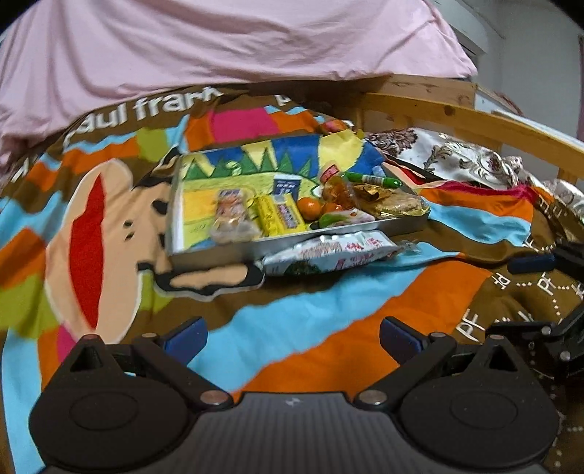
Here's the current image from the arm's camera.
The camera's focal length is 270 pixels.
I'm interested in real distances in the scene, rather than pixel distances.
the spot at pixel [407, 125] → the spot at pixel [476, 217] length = 0.40 m
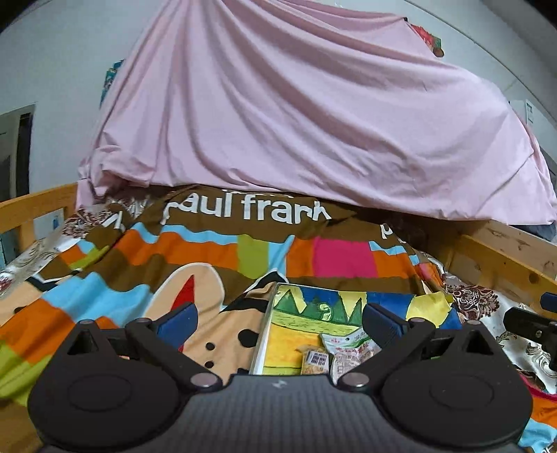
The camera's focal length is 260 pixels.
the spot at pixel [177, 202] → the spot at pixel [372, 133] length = 0.48 m
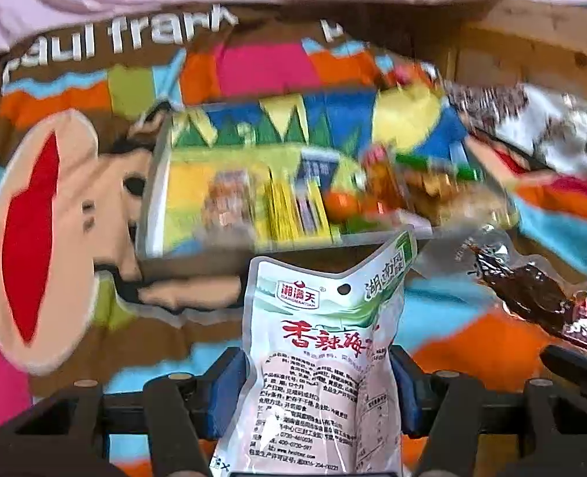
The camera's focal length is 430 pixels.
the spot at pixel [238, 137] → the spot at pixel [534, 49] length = 0.47 m
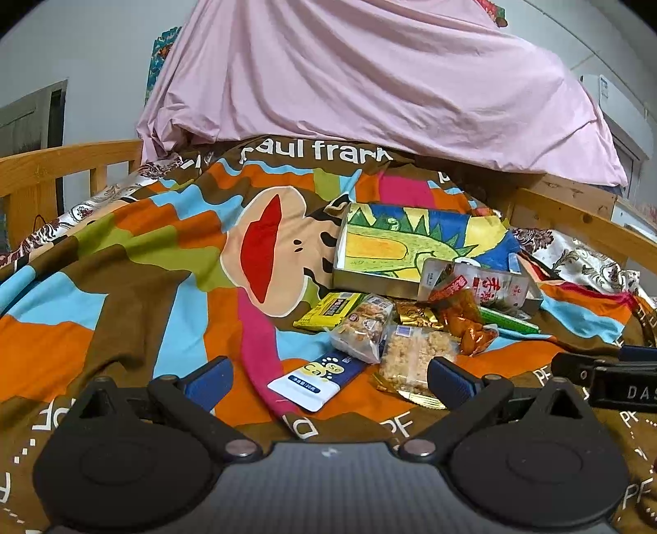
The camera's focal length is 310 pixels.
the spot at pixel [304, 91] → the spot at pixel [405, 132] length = 0.31 m
